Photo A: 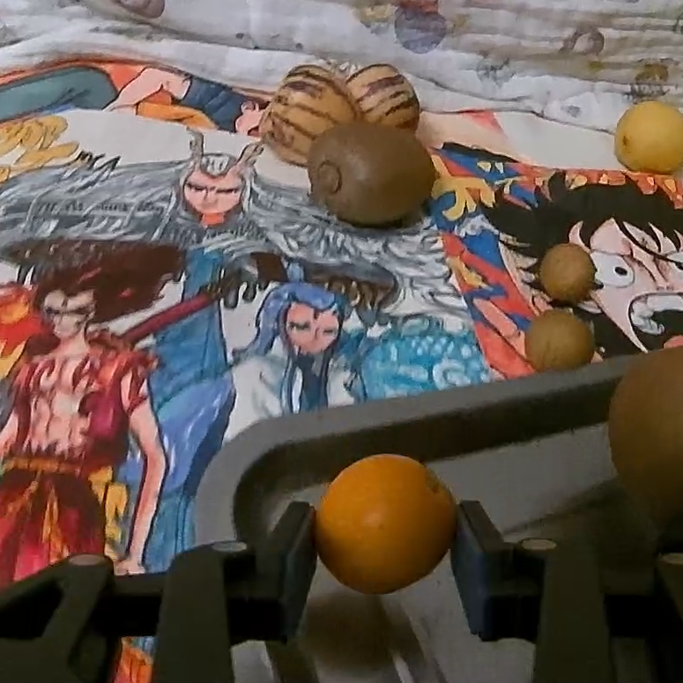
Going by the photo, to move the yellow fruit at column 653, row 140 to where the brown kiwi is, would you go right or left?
left

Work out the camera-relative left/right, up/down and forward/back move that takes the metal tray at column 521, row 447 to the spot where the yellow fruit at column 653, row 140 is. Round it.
right: 14 centimetres, up: 18 centimetres, forward: 18 centimetres

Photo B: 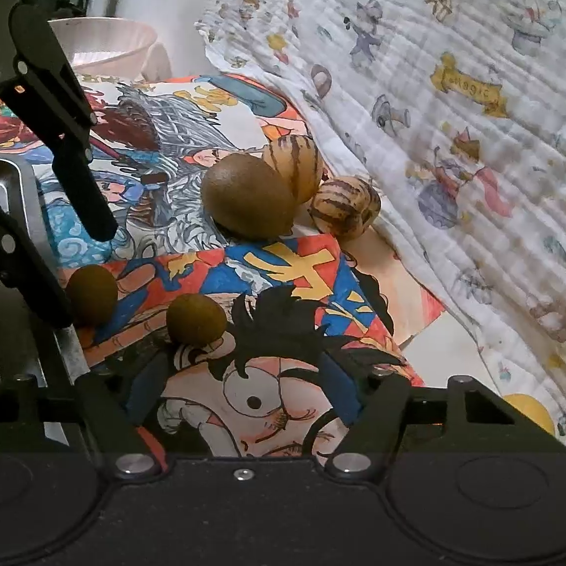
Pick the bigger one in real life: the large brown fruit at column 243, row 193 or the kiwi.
the large brown fruit

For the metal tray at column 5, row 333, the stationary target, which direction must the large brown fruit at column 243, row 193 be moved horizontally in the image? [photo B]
left

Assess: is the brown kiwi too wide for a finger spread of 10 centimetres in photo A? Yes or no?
no

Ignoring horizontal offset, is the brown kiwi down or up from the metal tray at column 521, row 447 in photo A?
up

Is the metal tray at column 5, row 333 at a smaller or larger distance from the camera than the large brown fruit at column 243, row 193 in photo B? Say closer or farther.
closer

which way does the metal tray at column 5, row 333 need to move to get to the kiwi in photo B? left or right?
right

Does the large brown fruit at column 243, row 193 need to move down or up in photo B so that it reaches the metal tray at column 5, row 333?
down

